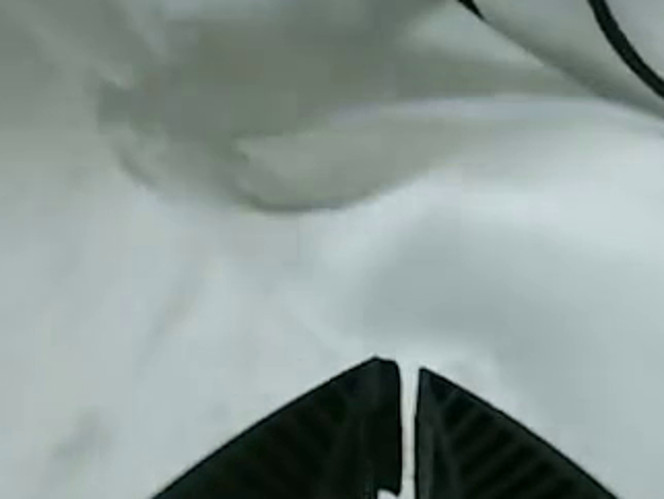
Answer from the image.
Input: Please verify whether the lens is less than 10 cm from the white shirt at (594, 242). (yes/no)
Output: No.
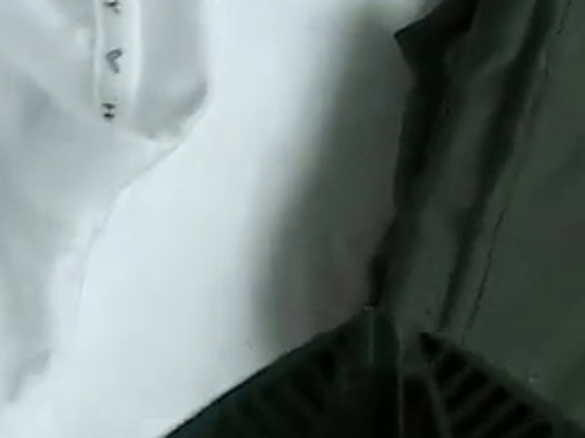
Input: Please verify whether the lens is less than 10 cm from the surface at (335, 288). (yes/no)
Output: No.
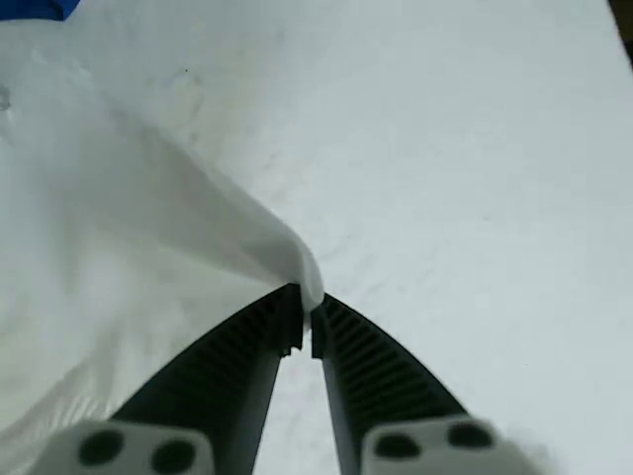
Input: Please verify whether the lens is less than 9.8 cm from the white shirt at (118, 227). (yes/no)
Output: No.
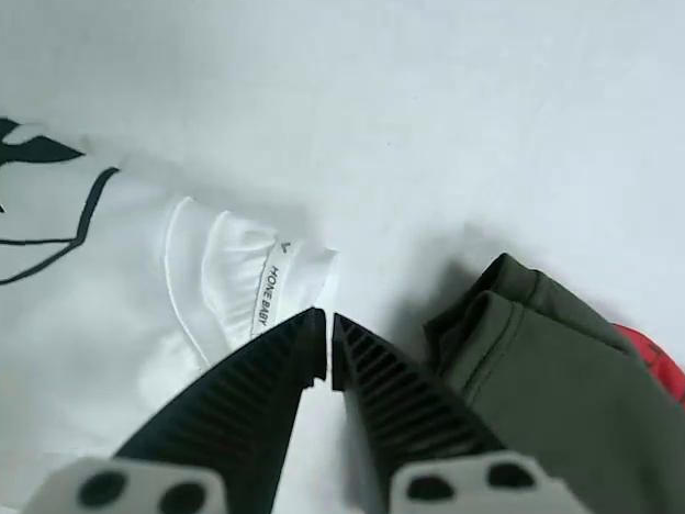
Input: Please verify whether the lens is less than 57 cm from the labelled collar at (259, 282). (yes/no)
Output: Yes.
